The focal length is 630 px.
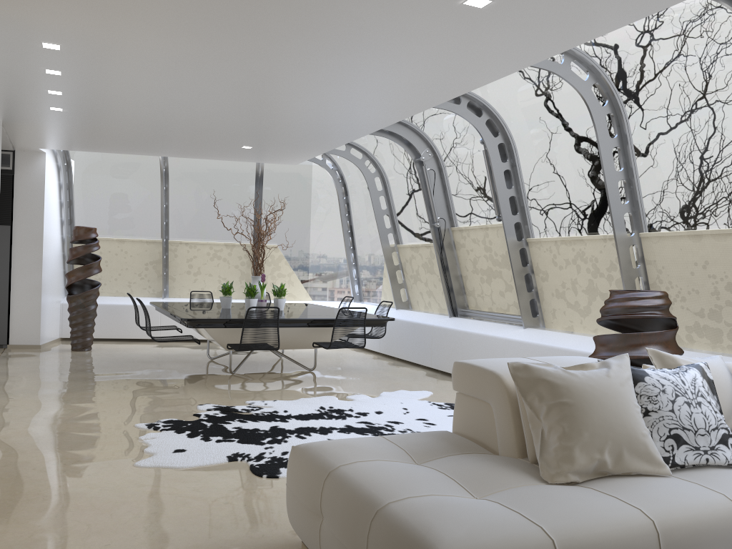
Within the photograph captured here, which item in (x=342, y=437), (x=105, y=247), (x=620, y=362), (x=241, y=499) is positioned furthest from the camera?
(x=105, y=247)

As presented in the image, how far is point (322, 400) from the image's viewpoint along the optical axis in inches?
248

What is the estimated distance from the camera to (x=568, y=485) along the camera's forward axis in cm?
264

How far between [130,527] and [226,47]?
10.7 ft

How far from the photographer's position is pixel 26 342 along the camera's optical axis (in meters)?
9.35

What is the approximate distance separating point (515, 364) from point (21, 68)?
15.7 feet

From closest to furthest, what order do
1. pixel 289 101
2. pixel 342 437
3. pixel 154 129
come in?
pixel 342 437 → pixel 289 101 → pixel 154 129

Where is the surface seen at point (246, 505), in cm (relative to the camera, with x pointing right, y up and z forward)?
(-65, -127, 348)

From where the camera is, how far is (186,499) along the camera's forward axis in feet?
11.6

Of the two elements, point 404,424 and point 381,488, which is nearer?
point 381,488

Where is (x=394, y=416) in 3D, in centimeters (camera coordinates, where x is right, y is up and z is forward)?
(25, -128, 571)

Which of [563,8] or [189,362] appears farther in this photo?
[189,362]

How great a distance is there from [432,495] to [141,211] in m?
9.44

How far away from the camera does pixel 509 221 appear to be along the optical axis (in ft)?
23.0

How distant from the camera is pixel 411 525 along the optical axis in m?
2.10

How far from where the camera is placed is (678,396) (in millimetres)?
2885

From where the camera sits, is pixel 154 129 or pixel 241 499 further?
pixel 154 129

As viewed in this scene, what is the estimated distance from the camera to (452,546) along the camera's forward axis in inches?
76.6

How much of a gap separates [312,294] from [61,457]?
756 cm

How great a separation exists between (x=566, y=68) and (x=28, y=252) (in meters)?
7.90

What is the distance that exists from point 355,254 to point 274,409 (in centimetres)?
594

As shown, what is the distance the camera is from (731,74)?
4.63m

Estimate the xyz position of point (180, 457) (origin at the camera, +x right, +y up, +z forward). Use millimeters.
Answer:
(-1249, -1235, 4270)
